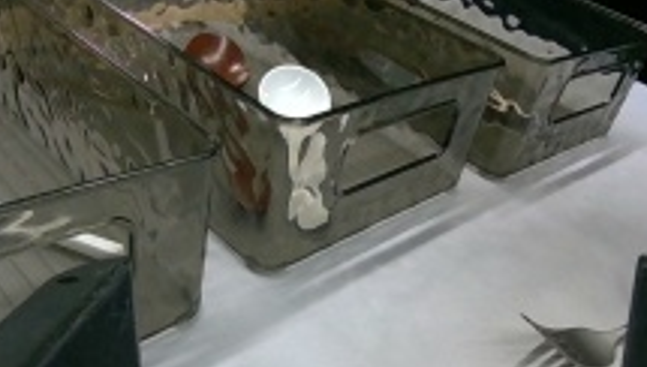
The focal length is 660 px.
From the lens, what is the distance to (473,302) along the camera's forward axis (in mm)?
292

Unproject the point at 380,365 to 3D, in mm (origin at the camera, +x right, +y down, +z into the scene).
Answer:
(22, 71, 250)

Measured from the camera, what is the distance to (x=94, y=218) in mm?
192

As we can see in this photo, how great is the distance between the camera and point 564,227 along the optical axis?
0.361 meters

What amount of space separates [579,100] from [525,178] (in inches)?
2.47

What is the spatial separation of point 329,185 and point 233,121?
48 millimetres

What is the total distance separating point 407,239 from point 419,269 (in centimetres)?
2.3

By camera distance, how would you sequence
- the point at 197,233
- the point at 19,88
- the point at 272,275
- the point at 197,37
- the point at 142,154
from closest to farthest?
1. the point at 197,233
2. the point at 142,154
3. the point at 272,275
4. the point at 19,88
5. the point at 197,37

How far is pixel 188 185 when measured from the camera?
0.213 metres

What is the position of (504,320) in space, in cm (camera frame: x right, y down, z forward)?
(8.1, 6.1, 28.6)

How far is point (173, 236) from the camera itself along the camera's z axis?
0.221 metres

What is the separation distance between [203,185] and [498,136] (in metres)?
0.217

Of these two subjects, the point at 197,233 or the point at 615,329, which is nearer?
the point at 197,233

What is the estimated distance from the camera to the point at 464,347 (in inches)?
10.51

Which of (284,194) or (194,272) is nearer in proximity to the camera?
(194,272)

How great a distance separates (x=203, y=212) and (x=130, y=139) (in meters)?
0.057

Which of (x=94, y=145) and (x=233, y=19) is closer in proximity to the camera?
(x=94, y=145)

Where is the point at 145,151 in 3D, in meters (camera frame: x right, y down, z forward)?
(-0.069, -0.012, 0.256)

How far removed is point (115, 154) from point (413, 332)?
0.145m

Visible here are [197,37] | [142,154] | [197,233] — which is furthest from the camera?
[197,37]

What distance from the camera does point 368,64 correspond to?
0.415 metres

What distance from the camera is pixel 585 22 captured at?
47.7 centimetres

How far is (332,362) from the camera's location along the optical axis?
0.247 metres
